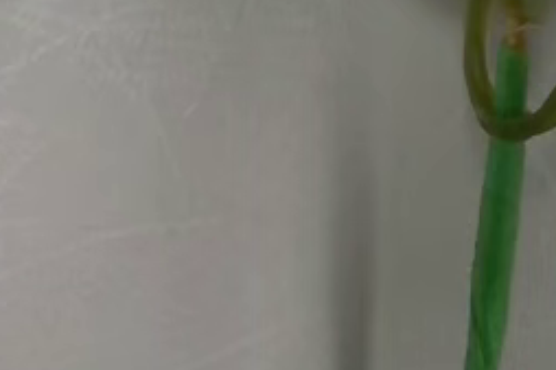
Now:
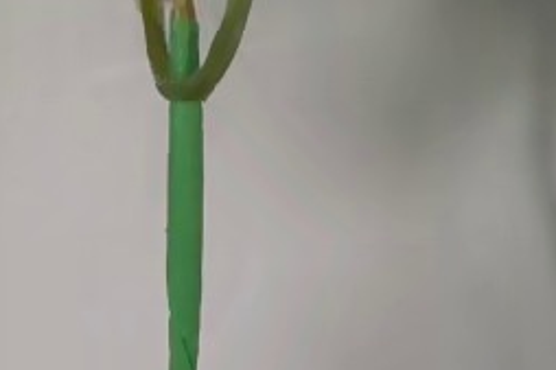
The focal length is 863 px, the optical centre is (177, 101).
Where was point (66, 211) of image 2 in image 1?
out of view
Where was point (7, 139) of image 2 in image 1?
out of view
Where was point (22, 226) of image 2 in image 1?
out of view
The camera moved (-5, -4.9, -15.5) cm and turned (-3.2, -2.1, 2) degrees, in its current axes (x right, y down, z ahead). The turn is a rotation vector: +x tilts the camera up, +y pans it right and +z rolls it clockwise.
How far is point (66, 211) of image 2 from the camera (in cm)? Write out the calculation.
Match in image 1: out of view, so can't triangulate
Depth ~ 25.6 cm
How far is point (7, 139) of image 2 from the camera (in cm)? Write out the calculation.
Match in image 1: out of view, so can't triangulate
Depth ~ 25.4 cm
